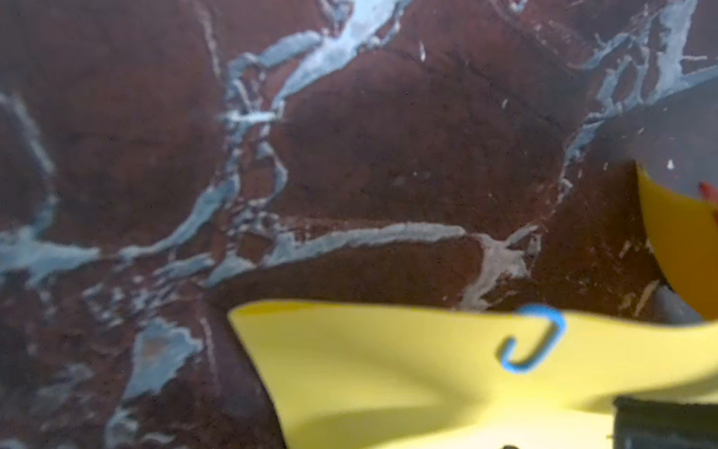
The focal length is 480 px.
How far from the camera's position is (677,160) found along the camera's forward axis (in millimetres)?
129

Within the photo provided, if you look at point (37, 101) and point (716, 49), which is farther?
point (716, 49)

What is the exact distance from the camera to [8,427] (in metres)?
0.082

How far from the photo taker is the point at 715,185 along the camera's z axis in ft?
0.452

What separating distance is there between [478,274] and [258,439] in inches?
2.22

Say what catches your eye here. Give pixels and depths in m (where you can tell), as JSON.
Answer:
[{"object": "yellow paper sheet", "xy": [416, 384], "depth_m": 0.104}, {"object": "blue wire paperclip", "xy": [531, 340]}]

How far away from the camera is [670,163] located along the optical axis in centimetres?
12.9

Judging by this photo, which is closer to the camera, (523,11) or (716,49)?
(523,11)

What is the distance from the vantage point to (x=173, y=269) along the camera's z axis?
3.38 inches

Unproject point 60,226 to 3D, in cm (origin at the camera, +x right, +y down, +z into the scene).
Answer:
(-4.6, 0.0, 7.8)

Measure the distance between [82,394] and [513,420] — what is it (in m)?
0.089

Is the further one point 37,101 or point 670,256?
point 670,256

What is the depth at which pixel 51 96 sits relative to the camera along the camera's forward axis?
7.4 centimetres

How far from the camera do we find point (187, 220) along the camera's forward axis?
8.5 centimetres

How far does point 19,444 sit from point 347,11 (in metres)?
0.086

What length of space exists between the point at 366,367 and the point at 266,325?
2.2 centimetres

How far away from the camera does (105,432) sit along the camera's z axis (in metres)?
0.088

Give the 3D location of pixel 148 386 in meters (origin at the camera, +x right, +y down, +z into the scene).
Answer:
(-0.036, 0.026, 0.089)
